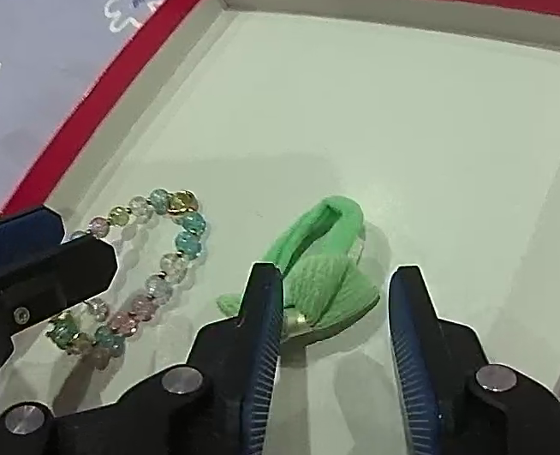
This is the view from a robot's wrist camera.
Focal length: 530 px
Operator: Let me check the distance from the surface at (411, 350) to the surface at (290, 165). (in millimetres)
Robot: 101 millimetres.
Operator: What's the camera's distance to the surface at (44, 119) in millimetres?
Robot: 257 millimetres.
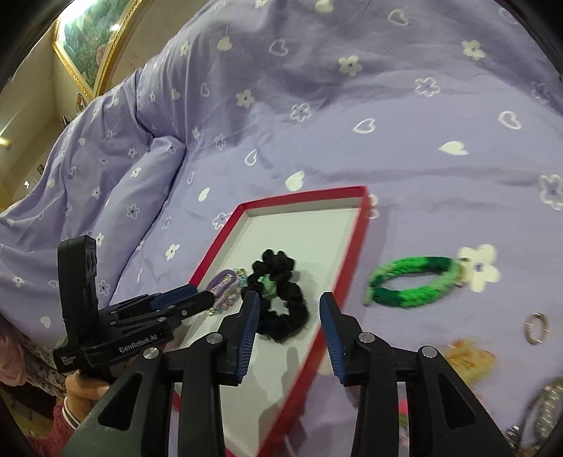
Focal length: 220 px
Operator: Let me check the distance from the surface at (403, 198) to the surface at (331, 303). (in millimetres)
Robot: 159 millimetres.
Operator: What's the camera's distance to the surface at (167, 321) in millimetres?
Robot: 147 millimetres.
